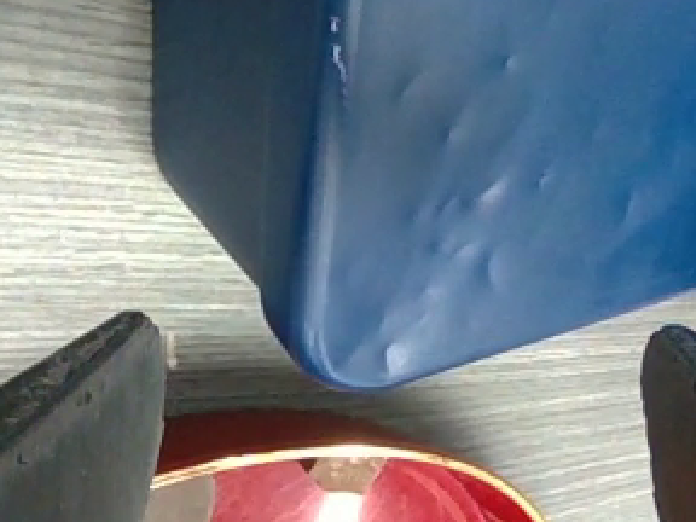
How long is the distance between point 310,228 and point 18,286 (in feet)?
0.264

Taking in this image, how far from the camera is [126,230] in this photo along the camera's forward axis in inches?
8.37

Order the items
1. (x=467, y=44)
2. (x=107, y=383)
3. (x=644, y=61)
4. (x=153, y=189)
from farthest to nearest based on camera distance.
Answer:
(x=153, y=189) > (x=644, y=61) > (x=467, y=44) > (x=107, y=383)

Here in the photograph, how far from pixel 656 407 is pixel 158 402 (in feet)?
0.225

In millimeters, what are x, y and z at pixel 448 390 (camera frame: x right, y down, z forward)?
(29, 36, 294)

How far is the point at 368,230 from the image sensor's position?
15.6 cm

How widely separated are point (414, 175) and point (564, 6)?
3.4 centimetres

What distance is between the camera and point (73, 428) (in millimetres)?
113

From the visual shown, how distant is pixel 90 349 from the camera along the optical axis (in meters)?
0.129

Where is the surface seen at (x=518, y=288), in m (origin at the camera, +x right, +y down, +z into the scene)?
(0.030, 0.005, 0.182)

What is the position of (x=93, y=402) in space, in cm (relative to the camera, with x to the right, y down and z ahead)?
(-2.8, 1.6, 11.9)

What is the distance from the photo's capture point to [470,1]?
142mm

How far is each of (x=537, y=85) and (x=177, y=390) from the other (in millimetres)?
120

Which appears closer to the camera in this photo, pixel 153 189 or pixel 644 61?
pixel 644 61

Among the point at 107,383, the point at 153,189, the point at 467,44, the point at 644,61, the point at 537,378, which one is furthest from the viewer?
the point at 537,378

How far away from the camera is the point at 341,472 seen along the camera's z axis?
0.904 feet

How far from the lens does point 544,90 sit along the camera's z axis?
0.160m

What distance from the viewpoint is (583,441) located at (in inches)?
13.59

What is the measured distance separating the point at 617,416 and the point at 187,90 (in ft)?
0.725

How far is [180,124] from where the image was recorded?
187 millimetres

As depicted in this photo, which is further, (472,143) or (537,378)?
(537,378)
